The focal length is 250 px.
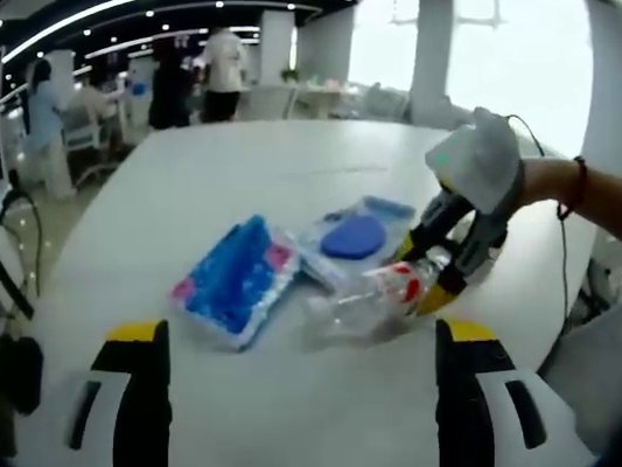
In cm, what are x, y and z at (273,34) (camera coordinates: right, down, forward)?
(-77.3, -434.5, 408.3)

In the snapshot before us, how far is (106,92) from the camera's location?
1879 millimetres

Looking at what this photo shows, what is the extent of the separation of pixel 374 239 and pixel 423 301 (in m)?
0.13

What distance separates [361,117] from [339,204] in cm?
235.9

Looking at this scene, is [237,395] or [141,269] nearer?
[237,395]

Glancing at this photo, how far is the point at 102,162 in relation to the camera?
1.93 metres

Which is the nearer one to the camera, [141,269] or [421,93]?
[141,269]

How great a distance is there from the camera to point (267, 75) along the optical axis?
4.57 m

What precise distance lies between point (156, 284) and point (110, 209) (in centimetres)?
26.0

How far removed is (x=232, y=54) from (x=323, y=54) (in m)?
3.26

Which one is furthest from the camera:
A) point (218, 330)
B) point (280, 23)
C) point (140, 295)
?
point (280, 23)

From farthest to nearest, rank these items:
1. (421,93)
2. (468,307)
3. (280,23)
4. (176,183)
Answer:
1. (280,23)
2. (421,93)
3. (176,183)
4. (468,307)

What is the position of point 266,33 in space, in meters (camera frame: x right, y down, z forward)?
(-0.922, -4.347, 4.024)

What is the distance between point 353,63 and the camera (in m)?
3.64

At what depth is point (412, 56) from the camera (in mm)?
2495

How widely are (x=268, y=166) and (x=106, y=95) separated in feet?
10.31

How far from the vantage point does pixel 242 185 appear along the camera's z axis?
48.2 centimetres

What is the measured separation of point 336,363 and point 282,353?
0.05 m

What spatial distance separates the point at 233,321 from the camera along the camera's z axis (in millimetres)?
227

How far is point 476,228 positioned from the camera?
0.19 m

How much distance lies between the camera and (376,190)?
0.51m

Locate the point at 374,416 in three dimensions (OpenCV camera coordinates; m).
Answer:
(0.056, 0.159, 0.166)

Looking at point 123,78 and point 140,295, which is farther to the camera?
point 123,78
